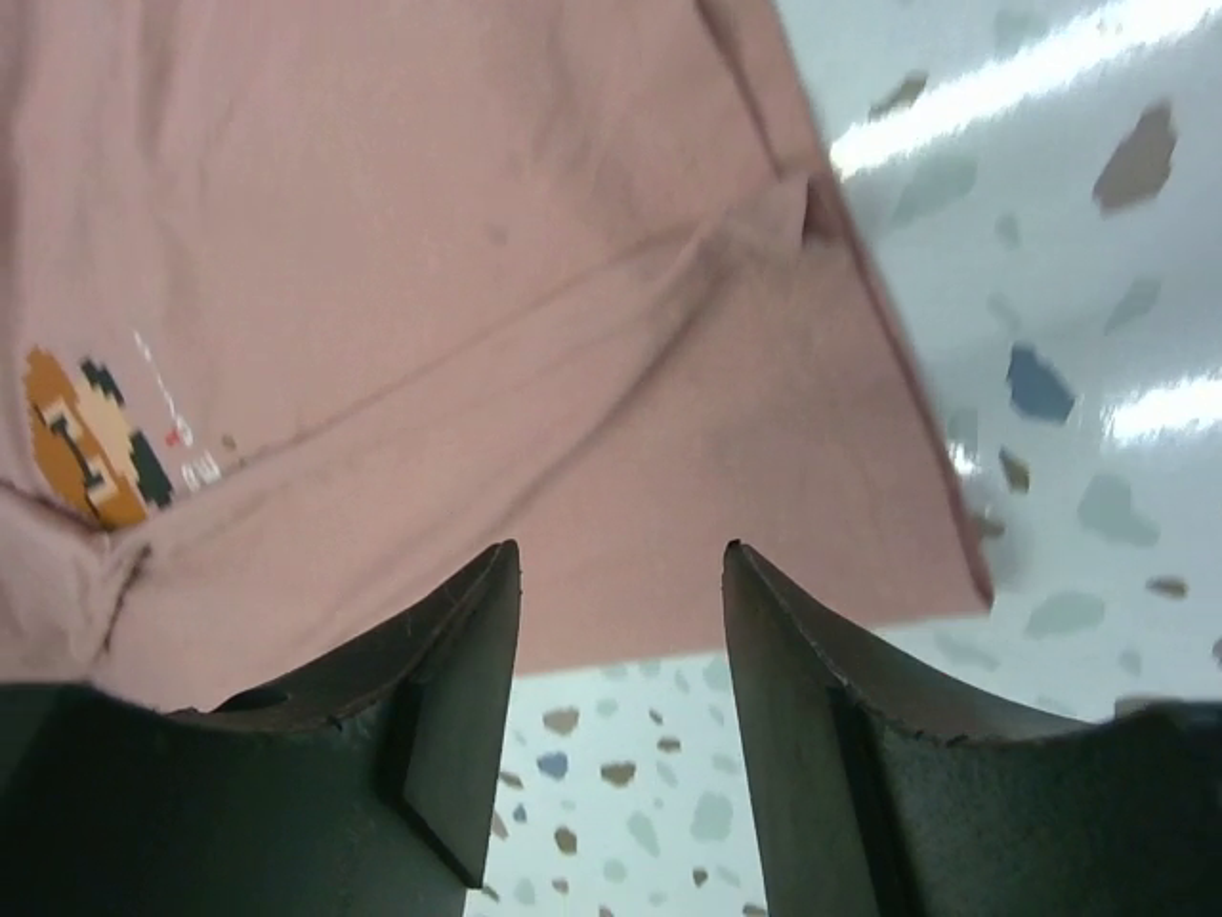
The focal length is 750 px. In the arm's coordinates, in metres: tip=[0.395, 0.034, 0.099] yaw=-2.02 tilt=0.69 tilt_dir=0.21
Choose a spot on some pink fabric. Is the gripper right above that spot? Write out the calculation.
Pink fabric: at (384, 287)
Where the gripper would land: (756, 439)
Error right in the image ≈ -0.138 m
Error up in the image ≈ 0.038 m
Image right, in the arm's axes = (cos(yaw), sin(yaw)) = (cos(-2.02), sin(-2.02)) = (-0.434, -0.901)
Image up, in the arm's axes = (-sin(yaw), cos(yaw)) = (0.901, -0.434)
Move = error right × image right + error up × image up = -0.138 × (-0.434, -0.901) + 0.038 × (0.901, -0.434) = (0.094, 0.108) m
Target = tip + move = (0.395, 0.034) + (0.094, 0.108) = (0.489, 0.142) m
Length of the move = √(0.094² + 0.108²) = 0.143 m
Lined up (within 0.02 m)? 0.143 ≥ 0.02, so no
